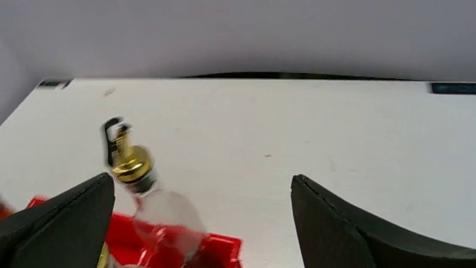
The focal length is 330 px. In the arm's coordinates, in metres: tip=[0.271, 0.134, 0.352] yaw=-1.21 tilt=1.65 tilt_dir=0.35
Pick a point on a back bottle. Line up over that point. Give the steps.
Back bottle: at (167, 217)
Spot straight below the gripper: below the picture
Gap right in the picture ≈ -0.075 m
Gap up in the picture ≈ 0.076 m
Picture right, in the arm's axes = (cos(yaw), sin(yaw)) = (cos(-1.21), sin(-1.21)) = (0.353, -0.936)
Picture up, in the arm's axes = (-sin(yaw), cos(yaw)) = (0.936, 0.353)
Move = gap right × picture right + gap up × picture up = -0.075 × (0.353, -0.936) + 0.076 × (0.936, 0.353) = (0.045, 0.097) m
Goal = tip + move = (0.271, 0.134) + (0.045, 0.097) = (0.316, 0.231) m
Length of the move = √(0.045² + 0.097²) = 0.107 m
Lined up before the move (within 0.02 m)? 0.107 ≥ 0.02, so no
